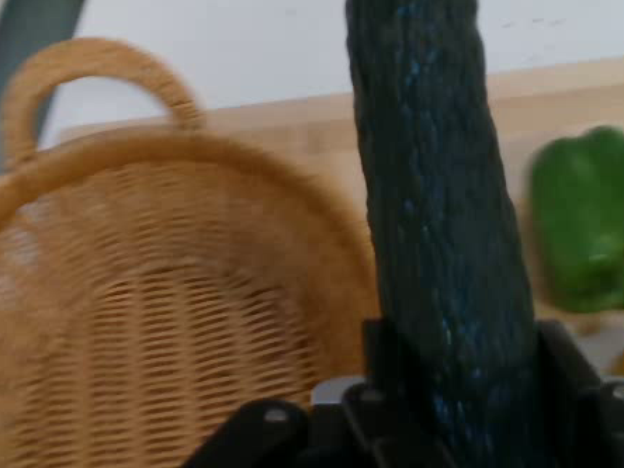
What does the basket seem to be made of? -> Woven wicker or rattan
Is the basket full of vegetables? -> No, the part of the basket in view looks empty.
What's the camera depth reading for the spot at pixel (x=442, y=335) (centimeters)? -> 15.7cm
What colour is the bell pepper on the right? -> The bell pepper is green.
